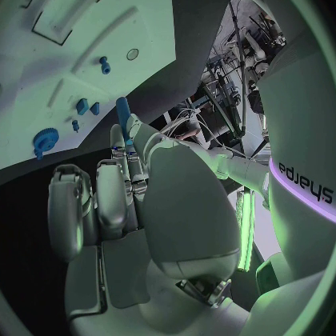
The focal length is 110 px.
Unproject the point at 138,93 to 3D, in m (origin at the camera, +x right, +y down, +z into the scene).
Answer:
(-0.083, -0.172, 0.271)

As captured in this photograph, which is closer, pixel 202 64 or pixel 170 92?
pixel 202 64

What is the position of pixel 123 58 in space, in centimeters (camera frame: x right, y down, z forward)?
(-6.8, -14.3, 13.0)

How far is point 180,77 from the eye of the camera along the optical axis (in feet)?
1.07

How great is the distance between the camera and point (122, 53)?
0.396 feet

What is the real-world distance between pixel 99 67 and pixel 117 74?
0.141 ft

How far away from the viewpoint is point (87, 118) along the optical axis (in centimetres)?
21.5

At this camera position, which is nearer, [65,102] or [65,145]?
[65,102]

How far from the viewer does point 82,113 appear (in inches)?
5.98

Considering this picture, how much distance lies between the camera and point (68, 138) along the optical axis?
21.9cm

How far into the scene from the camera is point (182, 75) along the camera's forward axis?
0.32 metres

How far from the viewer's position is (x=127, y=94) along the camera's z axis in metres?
0.24

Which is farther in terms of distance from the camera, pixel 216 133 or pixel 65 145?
pixel 216 133

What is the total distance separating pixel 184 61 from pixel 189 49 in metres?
0.04

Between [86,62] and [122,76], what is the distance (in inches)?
3.33

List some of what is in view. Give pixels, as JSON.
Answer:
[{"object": "blue peg", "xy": [122, 109]}]

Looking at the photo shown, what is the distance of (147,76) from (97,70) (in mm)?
136

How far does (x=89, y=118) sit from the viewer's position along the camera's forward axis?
0.22m
